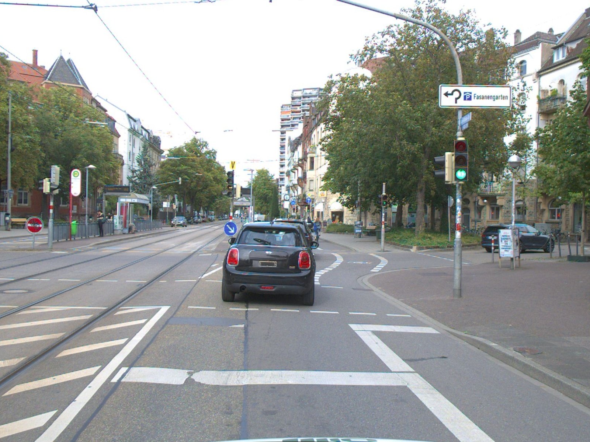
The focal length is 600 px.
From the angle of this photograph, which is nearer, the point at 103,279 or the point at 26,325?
the point at 26,325

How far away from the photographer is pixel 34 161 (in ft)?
174

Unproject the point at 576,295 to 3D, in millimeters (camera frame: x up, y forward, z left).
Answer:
(-1447, 12105, -5742)

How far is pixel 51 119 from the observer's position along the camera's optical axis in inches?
2312

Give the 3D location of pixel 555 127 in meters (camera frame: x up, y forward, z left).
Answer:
(3.50, 23.26, -10.22)

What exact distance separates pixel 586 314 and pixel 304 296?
465 centimetres

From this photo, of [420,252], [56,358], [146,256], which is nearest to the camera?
[56,358]

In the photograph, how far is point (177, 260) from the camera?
2064 centimetres

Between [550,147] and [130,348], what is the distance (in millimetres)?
20947

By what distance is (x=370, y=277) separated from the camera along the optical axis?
55.8 feet

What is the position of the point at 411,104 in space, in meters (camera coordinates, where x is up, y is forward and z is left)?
(6.22, 33.17, -6.51)

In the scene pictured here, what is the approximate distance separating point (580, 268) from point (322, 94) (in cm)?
2143

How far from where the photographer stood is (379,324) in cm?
909

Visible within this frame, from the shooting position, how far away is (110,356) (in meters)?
6.43

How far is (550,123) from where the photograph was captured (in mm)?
23458

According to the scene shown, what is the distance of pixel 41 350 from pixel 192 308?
3151mm

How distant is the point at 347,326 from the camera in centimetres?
891

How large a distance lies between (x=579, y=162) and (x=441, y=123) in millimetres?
12167

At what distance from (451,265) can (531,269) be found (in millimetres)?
3237

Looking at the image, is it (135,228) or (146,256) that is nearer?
(146,256)

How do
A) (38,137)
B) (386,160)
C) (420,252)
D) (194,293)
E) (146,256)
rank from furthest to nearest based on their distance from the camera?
(38,137) → (386,160) → (420,252) → (146,256) → (194,293)

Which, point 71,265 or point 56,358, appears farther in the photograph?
point 71,265

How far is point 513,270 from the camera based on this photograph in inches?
731
